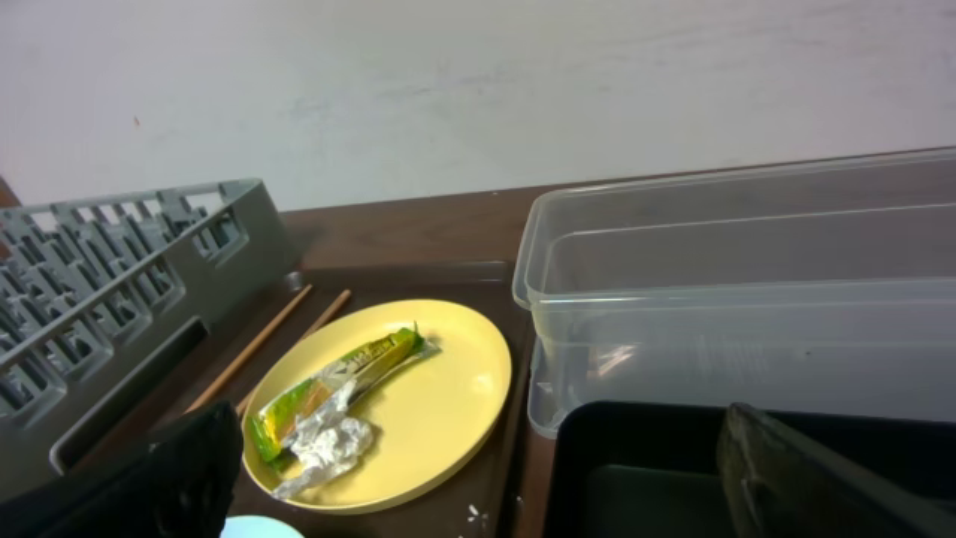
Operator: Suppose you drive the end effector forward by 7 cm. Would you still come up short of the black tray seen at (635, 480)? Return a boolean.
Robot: true
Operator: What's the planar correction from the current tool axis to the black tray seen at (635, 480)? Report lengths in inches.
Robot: 3.3 in to the right; 5.4 in down
